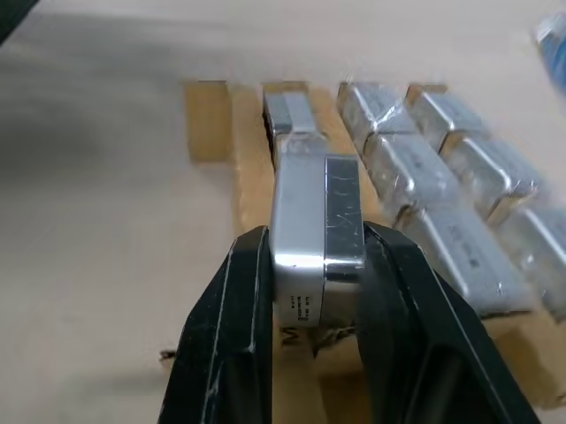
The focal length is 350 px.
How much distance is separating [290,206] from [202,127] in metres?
0.122

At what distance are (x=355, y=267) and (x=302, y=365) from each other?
0.118 feet

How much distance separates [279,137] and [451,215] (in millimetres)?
80

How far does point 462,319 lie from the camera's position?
0.198 feet

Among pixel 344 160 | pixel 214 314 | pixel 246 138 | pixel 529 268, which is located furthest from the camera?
pixel 246 138

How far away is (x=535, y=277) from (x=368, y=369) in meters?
0.097

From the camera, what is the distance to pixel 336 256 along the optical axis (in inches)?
3.09

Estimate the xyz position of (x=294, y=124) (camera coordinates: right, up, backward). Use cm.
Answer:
(0.8, 4.2, -16.9)

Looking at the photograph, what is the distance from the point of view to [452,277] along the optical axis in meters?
0.117

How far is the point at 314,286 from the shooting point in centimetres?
8.1

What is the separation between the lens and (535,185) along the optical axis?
15.2cm

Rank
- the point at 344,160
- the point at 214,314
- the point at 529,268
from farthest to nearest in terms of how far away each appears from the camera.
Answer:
the point at 529,268 > the point at 344,160 > the point at 214,314

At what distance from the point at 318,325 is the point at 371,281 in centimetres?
2.7

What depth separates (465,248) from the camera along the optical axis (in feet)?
0.403

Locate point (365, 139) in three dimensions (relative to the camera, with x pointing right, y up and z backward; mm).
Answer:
(43, 35, -173)

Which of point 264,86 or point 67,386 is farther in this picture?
point 264,86

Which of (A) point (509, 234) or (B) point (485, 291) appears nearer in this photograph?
(B) point (485, 291)

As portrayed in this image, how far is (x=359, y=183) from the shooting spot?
9.4 cm

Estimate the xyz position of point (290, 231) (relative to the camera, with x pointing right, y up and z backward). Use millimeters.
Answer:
(3, -5, -83)

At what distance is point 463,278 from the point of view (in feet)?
0.376

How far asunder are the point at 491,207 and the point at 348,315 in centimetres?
10.1

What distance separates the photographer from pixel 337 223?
0.277 ft
